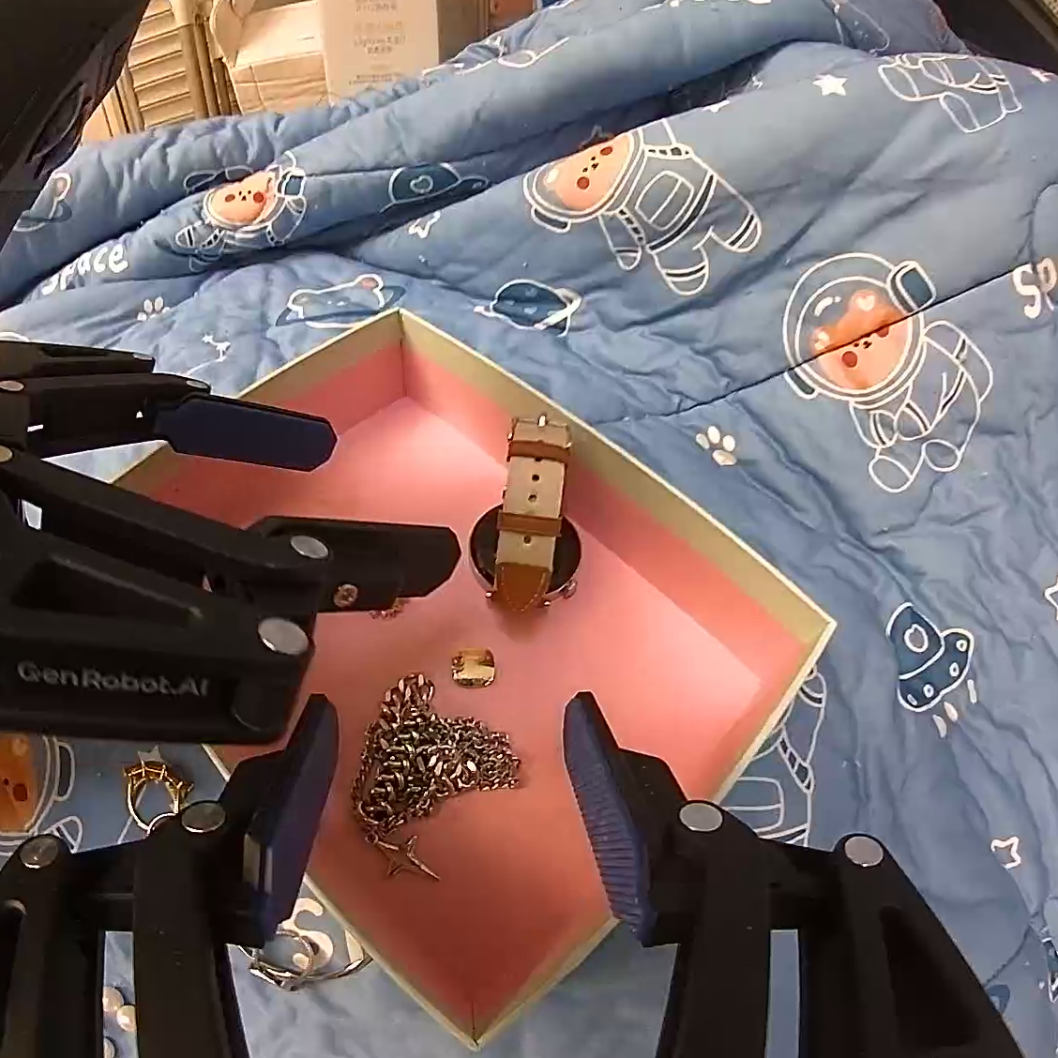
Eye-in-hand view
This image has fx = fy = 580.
The Euclidean distance from the brown-strap watch near (530,521) to the pink-lined cardboard box near (691,639) measures 8.0cm.
The width of the brown-strap watch near (530,521) is 1.7cm.
Tip to tip, the brown-strap watch near (530,521) measures about 5.9cm.
Between the brown-strap watch near (530,521) and the pink-lined cardboard box near (691,639), the one more in the foreground is the brown-strap watch.
